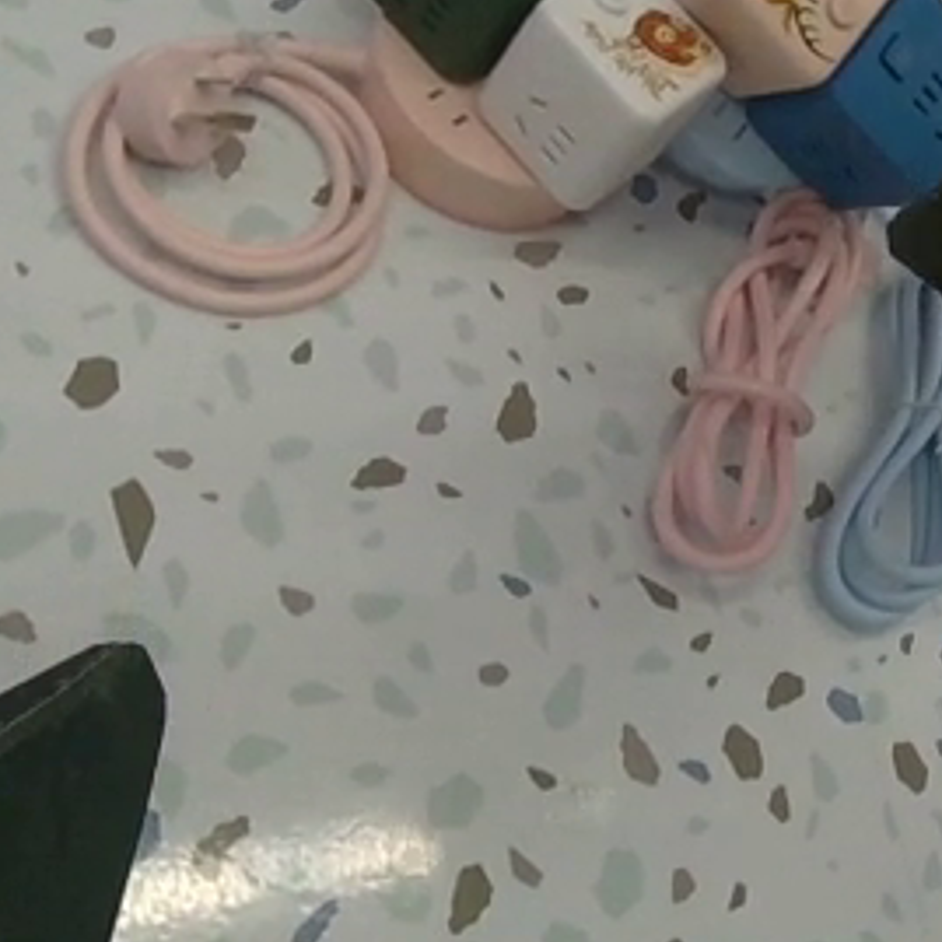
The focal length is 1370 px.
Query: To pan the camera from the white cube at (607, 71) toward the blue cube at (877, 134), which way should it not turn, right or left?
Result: left
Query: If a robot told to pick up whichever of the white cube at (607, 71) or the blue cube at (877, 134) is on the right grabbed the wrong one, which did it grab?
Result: the white cube
